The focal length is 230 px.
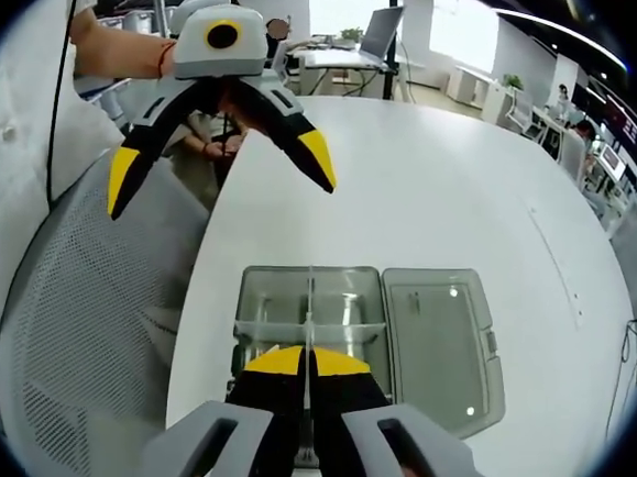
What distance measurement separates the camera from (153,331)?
0.189 m

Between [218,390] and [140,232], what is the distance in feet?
0.603

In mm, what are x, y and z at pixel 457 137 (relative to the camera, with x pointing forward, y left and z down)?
(483, -358, -260)

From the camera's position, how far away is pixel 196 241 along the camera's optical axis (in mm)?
274

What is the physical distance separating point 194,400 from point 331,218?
0.256 metres

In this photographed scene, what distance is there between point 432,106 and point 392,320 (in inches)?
148.33

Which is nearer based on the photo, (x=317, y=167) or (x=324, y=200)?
(x=317, y=167)

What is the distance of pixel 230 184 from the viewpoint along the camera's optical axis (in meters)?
0.337

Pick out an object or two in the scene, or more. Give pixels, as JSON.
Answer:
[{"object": "thin clear plastic divider strip", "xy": [309, 306]}]

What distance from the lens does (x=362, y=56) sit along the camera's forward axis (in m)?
0.686

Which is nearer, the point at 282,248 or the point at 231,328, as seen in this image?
the point at 231,328

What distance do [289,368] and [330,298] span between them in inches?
5.43

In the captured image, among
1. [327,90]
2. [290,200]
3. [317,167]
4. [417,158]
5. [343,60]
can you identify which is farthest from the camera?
[327,90]

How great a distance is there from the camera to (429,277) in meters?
0.202

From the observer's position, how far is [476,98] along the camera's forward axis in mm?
3070

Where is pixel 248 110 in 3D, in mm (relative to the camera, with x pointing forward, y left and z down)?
(174, 60, -112)

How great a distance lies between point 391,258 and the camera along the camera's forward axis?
25.3cm

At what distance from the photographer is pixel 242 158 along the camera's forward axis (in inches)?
15.07
